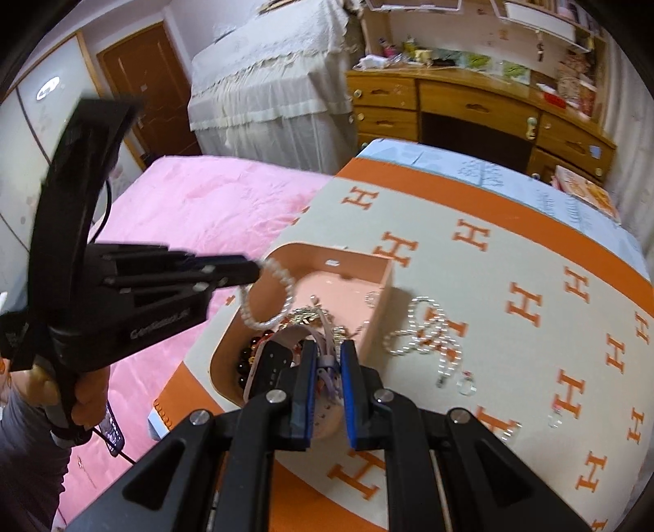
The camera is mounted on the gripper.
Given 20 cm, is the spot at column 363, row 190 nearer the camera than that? no
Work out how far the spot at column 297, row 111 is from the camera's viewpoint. 104.9 cm
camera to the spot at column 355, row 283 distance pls 27.9 cm
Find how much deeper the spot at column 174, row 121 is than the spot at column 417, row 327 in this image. 190.5 cm
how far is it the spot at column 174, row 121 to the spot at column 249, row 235 294.0 cm
